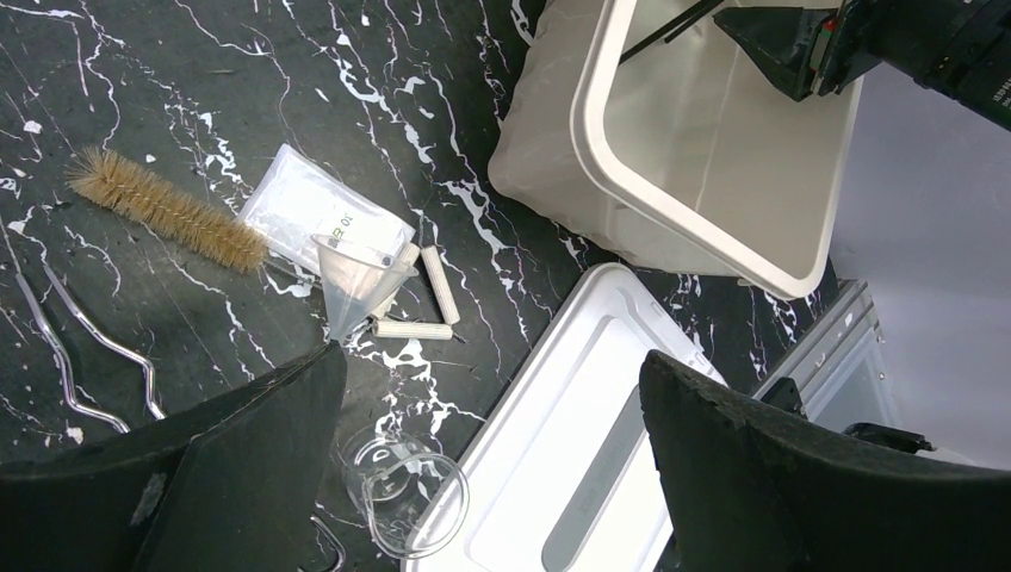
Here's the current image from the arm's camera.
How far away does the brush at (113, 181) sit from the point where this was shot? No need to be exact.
25 cm
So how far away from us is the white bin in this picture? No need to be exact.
46 cm
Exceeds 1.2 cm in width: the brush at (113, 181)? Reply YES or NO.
YES
